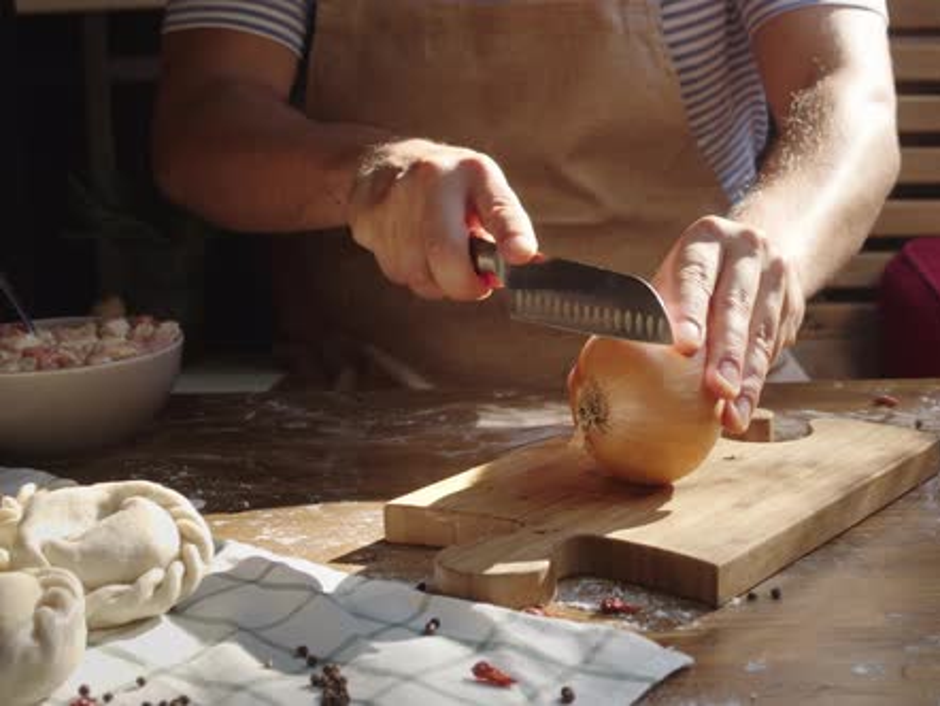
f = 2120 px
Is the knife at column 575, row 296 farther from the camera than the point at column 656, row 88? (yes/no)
No.

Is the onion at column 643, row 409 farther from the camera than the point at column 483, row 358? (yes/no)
No.

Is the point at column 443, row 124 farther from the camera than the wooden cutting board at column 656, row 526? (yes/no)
Yes.

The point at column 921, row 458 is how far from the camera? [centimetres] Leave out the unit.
139.1

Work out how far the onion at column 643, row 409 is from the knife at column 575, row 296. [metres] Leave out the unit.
0.081

